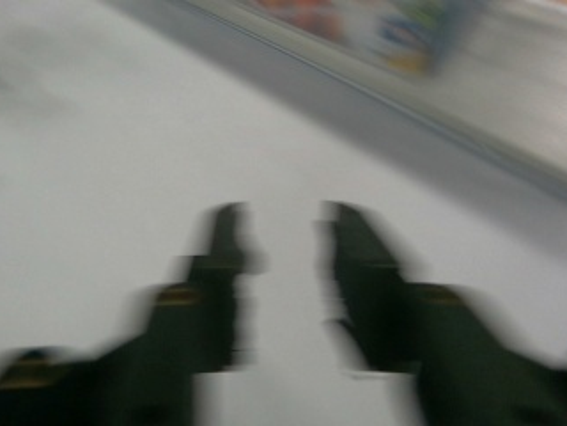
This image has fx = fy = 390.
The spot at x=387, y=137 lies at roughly 25.0 centimeters from the camera.
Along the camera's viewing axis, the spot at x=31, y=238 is 20.6 centimeters out.
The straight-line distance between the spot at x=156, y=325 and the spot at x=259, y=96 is 23.3 centimeters.
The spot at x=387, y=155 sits 24.2 centimeters from the camera.
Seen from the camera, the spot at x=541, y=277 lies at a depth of 19.9 centimeters.
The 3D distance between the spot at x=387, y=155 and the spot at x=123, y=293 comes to 17.2 centimeters.
